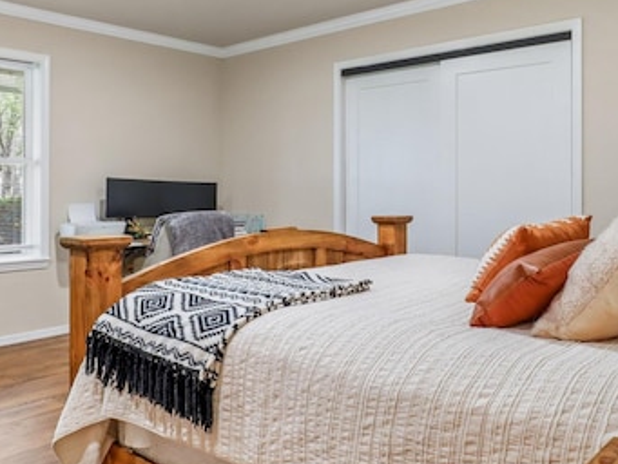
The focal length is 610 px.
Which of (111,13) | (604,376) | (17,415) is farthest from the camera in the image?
(111,13)

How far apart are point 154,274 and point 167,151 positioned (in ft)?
10.5

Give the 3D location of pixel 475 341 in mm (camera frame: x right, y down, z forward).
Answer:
(403, 262, 1480)

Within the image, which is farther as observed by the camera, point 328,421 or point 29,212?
point 29,212

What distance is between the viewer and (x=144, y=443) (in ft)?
6.54

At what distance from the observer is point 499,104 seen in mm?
3873

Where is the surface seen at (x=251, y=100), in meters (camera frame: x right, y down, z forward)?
(-0.52, -1.18, 5.40)

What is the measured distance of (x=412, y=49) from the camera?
4214 mm

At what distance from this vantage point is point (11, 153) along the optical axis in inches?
177

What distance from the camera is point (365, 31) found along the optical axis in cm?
451

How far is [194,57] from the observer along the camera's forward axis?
5434 millimetres

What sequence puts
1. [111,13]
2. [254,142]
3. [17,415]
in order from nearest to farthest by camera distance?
[17,415]
[111,13]
[254,142]

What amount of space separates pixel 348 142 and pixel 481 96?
1.19m

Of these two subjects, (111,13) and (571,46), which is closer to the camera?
(571,46)

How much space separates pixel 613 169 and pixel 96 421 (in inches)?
116

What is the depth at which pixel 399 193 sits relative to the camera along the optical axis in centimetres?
452

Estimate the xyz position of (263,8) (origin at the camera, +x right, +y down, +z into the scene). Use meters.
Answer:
(-0.32, -1.61, 4.29)

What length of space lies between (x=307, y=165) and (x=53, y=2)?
2221mm

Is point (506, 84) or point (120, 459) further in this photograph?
point (506, 84)

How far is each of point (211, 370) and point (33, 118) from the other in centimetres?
362

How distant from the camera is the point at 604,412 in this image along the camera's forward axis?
112cm

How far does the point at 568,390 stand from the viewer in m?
1.18

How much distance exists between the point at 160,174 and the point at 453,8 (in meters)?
2.76
